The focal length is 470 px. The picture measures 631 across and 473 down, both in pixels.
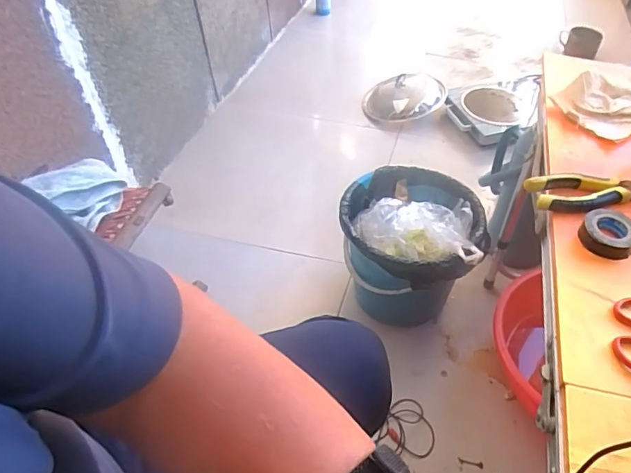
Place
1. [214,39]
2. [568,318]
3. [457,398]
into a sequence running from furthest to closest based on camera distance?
[214,39] → [457,398] → [568,318]

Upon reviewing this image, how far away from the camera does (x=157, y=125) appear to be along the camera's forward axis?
135.4cm

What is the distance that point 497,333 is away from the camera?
0.879 m

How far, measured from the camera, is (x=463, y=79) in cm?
170.7

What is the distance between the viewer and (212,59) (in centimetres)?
158.8

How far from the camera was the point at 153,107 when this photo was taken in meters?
1.343

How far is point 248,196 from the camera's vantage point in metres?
1.363

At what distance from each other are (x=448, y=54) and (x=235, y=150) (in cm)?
98.5

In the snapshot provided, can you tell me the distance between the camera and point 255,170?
4.642 feet

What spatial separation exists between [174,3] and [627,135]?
4.030 feet

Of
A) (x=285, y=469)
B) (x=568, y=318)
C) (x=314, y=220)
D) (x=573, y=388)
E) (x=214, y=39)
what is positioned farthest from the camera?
(x=214, y=39)

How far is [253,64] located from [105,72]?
719mm

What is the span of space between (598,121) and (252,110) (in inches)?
46.83

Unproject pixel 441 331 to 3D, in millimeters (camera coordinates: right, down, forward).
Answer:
(277, 208, 992)

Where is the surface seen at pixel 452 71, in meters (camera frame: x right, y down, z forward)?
(0.520, -0.616, 1.747)

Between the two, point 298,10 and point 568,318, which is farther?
point 298,10

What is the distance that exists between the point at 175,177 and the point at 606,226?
45.41 inches

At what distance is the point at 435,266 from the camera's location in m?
0.828

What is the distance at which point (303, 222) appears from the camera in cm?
128.8

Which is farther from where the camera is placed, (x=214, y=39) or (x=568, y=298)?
(x=214, y=39)

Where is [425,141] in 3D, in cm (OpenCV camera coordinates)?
(35.8, -30.1, 149.6)

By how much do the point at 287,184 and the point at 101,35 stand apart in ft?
1.752

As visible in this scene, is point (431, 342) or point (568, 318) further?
point (431, 342)
